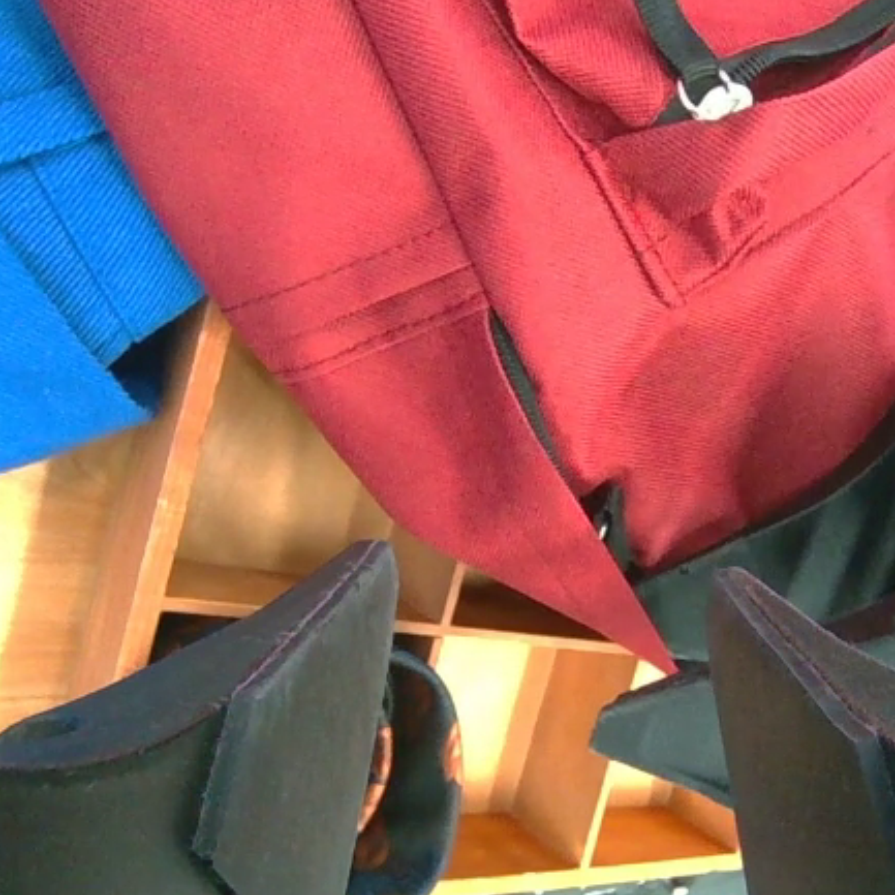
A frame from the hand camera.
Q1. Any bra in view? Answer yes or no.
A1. no

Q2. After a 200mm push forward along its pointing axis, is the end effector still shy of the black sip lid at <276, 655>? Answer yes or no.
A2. I can't answer that: there isn't a black sip lid in the photo.

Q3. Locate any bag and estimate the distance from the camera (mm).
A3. <486, 211>, 193mm

